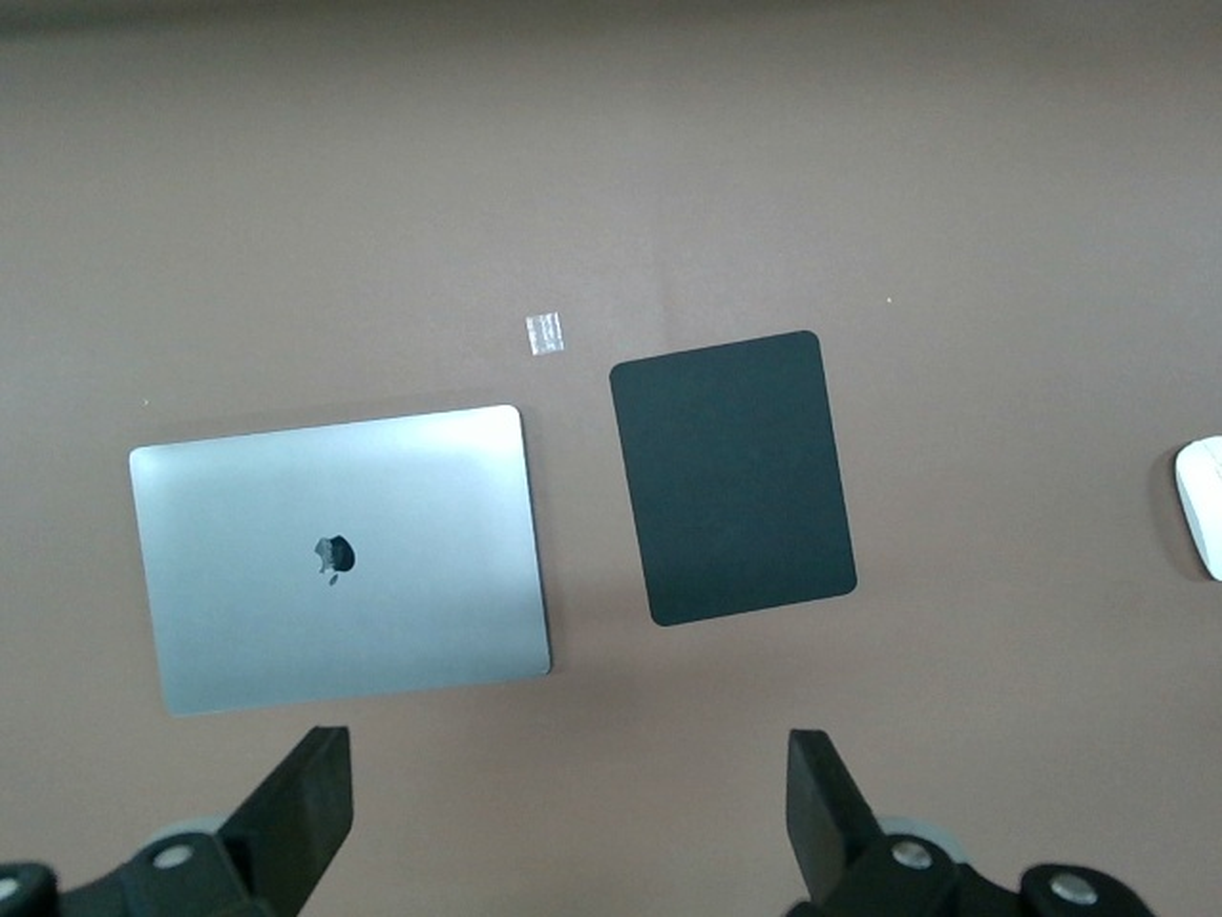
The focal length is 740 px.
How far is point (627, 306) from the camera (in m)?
0.569
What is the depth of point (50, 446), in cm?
57.5
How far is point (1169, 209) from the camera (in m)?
0.564
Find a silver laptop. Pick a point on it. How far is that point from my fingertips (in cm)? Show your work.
Where the fingertips would meet: at (570, 746), depth ~ 16.4 cm
Silver laptop: at (350, 558), depth ~ 56.9 cm
Forward = object depth - fingertip depth = 56.9 - 16.4 = 40.5 cm
Right of the fingertips ~ -19.5 cm
Down from the fingertips ~ 0.9 cm
Distance = sqrt(forward**2 + right**2 + down**2) = sqrt(40.5**2 + (-19.5)**2 + 0.9**2) = 45.0 cm
